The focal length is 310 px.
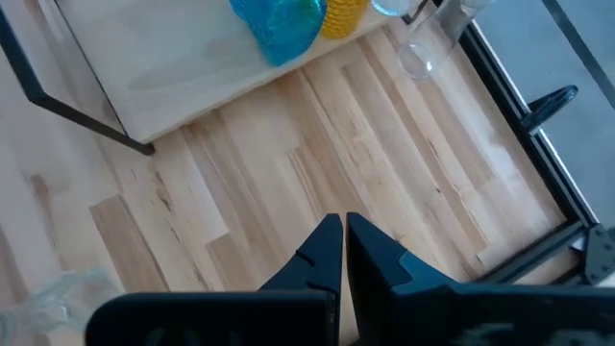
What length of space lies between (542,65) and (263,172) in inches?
65.26

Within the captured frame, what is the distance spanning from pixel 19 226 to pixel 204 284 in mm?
219

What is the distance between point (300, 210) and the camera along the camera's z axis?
39.1 centimetres

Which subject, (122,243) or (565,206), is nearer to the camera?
(122,243)

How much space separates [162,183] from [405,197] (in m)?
0.306

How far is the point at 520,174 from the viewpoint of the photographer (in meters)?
0.433

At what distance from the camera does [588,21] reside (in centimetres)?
153.6

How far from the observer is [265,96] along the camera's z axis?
41.0 centimetres

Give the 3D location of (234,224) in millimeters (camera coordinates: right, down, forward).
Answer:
(-97, 62, 379)

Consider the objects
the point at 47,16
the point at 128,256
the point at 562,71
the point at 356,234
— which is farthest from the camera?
the point at 562,71

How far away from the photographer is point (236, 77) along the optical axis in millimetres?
362

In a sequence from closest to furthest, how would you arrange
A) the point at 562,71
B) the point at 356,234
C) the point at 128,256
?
1. the point at 356,234
2. the point at 128,256
3. the point at 562,71

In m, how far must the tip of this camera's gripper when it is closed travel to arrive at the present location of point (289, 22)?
0.237

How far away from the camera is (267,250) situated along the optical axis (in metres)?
0.379

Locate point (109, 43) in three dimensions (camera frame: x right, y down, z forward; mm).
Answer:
(-235, -148, 352)

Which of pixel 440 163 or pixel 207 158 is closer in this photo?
pixel 207 158

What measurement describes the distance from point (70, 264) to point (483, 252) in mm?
505

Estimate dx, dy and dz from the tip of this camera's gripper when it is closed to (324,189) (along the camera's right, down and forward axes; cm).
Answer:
(0.2, 0.3, 29.0)

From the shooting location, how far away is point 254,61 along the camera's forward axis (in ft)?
1.205

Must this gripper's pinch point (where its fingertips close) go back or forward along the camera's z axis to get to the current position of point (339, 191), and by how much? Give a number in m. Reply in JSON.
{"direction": "forward", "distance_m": 0.292}

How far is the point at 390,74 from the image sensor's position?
1.428 feet

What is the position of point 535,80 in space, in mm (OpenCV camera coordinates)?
(1044, -439, 1455)

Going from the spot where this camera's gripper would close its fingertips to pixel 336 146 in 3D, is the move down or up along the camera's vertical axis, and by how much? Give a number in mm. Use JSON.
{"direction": "up", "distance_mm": 54}

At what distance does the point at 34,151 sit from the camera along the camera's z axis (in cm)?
36.6

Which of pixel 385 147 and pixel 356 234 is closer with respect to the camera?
pixel 356 234

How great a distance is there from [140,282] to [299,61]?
0.318m

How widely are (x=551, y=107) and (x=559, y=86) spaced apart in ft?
4.567
